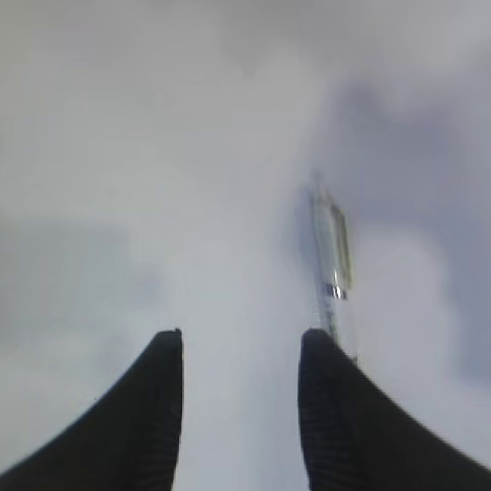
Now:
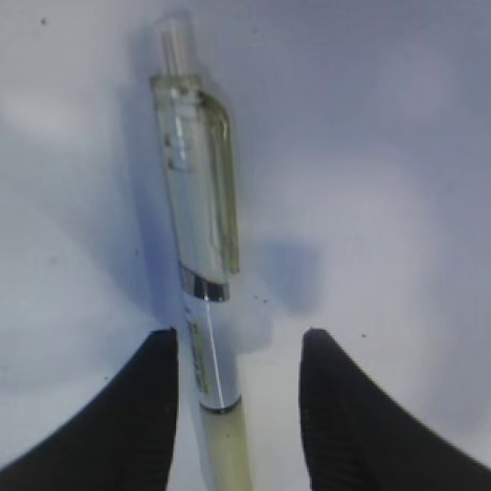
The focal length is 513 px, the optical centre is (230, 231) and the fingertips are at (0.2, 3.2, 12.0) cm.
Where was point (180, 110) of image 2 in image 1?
[324, 212]
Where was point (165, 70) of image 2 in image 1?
[317, 197]
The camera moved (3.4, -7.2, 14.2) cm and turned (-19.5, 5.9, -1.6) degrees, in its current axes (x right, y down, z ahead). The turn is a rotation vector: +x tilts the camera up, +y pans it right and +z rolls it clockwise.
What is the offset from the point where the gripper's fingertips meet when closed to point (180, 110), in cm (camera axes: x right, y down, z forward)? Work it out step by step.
Same point in image 1: (324, 212)
Lens distortion: small
Corrected for the turn = (324, 212) rotated by (19.5, -5.9, 1.6) degrees = (278, 31)
Shift in x = 278 − 180 = 98 px
Pixels from centre = 278 − 230 = 48 px
Depth = (focal length × move right − pixels from centre × move ahead) / shift = (513 × 3.4 − 48 × 14.2) / 98 = (1744.2 − 681.6) / 98 = 1062.6 / 98 = 10.8 cm
Right of the camera = (x − centre x) × depth / focal length = (180 − 230) × 10.8 / 513 = -1.1 cm
Down from the camera = (y − centre y) × depth / focal length = (110 − 231) × 10.8 / 513 = -2.5 cm
Offset = (right, down, depth) − fingertips = (-1.1, -2.5, 10.8) − (0.2, 3.2, 12.0) = (-1.3, -5.7, -1.2) cm
Would the fingertips close on that exact spot? no
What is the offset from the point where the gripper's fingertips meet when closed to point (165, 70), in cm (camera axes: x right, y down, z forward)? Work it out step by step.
Same point in image 1: (317, 197)
Lens distortion: small
Corrected for the turn = (317, 197) rotated by (19.5, -5.9, 1.6) degrees = (271, 14)
Shift in x = 271 − 165 = 106 px
Pixels from centre = 271 − 230 = 41 px
Depth = (focal length × move right − pixels from centre × move ahead) / shift = (513 × 3.4 − 41 × 14.2) / 106 = (1744.2 − 582.2) / 106 = 1162 / 106 = 11.0 cm
Right of the camera = (x − centre x) × depth / focal length = (165 − 230) × 11.0 / 513 = -1.4 cm
Down from the camera = (y − centre y) × depth / focal length = (70 − 231) × 11.0 / 513 = -3.5 cm
Offset = (right, down, depth) − fingertips = (-1.4, -3.5, 11.0) − (0.2, 3.2, 12.0) = (-1.6, -6.7, -1.0) cm
Would the fingertips close on that exact spot? no
